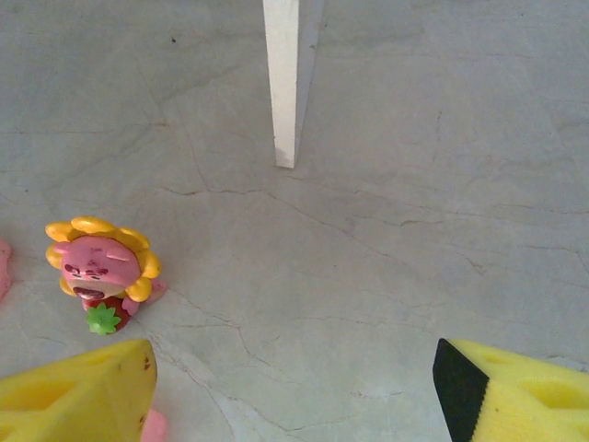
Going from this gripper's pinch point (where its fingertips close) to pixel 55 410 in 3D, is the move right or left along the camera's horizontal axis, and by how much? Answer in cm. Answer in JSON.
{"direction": "left", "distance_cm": 4.0}

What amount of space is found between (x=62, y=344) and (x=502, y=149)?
0.999 ft

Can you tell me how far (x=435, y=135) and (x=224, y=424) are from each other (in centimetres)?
22.4

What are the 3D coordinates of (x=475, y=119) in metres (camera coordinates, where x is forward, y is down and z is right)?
(0.250, -0.072, 0.129)

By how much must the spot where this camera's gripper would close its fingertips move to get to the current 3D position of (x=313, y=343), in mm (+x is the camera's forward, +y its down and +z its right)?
(118, 35, 12)

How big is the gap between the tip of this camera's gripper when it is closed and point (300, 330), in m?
0.123

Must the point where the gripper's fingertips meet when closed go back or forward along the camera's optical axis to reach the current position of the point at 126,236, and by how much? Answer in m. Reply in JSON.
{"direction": "forward", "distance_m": 0.080}

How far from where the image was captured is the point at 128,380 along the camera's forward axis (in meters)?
0.078

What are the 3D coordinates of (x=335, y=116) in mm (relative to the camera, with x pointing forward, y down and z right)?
(248, -73, 31)

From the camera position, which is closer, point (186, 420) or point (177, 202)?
point (186, 420)

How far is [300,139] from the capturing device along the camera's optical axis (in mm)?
240

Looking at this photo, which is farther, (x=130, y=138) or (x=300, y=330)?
(x=130, y=138)

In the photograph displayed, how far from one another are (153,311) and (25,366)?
0.078 meters

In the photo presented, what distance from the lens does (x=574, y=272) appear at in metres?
0.224

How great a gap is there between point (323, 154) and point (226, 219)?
0.077m

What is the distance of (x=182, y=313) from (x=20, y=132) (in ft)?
0.549

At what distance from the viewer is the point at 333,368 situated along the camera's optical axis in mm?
207

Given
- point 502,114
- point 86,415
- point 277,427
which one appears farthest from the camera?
point 502,114

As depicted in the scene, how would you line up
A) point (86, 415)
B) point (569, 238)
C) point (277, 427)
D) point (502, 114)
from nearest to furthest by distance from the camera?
1. point (86, 415)
2. point (277, 427)
3. point (569, 238)
4. point (502, 114)

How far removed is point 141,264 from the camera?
183 mm

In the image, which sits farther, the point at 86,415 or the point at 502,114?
the point at 502,114

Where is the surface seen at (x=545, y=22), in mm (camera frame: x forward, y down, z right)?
(272, -151, 193)

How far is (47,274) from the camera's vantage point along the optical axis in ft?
0.715

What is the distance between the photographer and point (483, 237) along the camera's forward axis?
0.749 feet

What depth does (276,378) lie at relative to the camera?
205 mm

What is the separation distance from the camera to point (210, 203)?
23.1 centimetres

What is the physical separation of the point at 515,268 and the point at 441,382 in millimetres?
169
